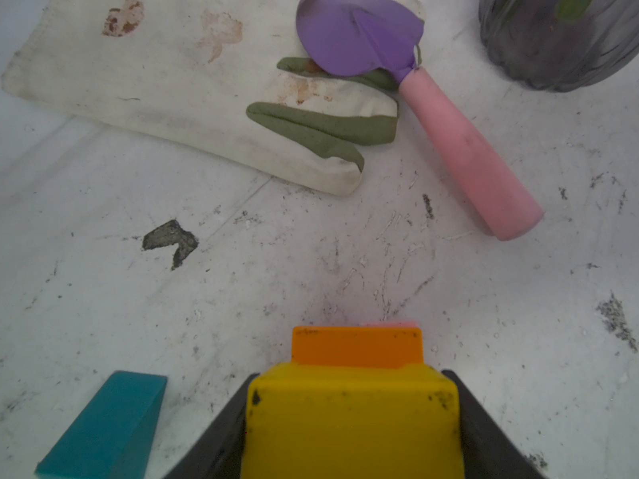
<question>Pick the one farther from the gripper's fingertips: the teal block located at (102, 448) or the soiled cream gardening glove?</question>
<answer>soiled cream gardening glove</answer>
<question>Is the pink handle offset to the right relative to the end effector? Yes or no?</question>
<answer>yes</answer>
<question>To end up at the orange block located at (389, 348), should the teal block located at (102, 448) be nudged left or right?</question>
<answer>right</answer>
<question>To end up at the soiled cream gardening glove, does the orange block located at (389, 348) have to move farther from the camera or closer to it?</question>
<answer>farther</answer>
